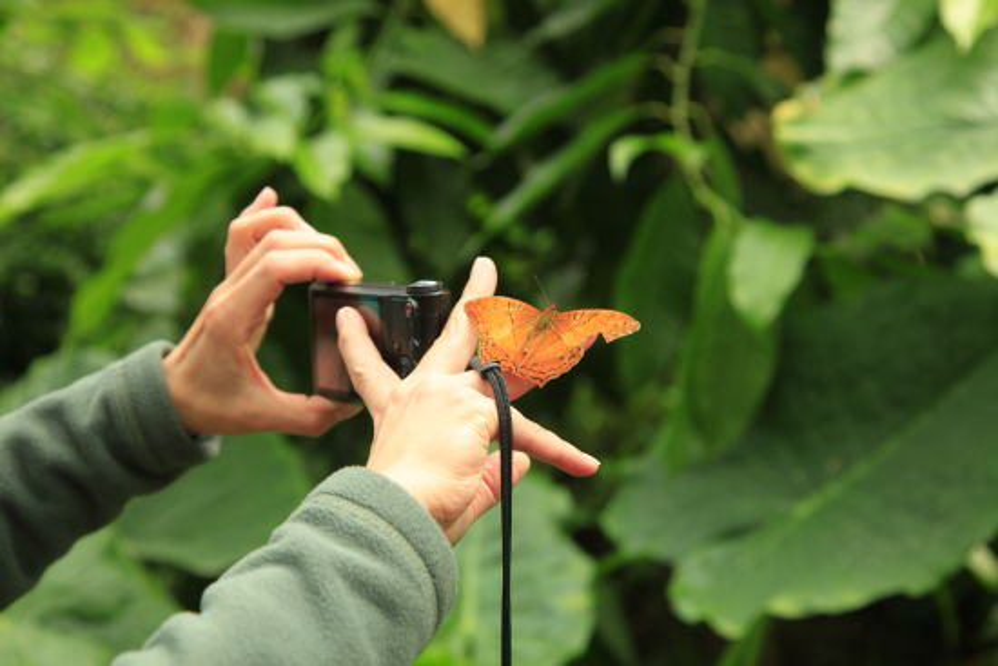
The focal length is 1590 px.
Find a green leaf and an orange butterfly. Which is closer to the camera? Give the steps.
Green leaf: pixel (717, 367), depth ≈ 133.7 cm
Orange butterfly: pixel (539, 334), depth ≈ 69.5 cm
Comparison: 69.5 < 133.7
Closer: orange butterfly
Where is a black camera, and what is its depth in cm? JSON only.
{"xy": [383, 322], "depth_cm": 73.9}
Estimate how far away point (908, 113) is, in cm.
128.9
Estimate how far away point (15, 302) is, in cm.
186.8
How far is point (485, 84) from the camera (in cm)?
153.3
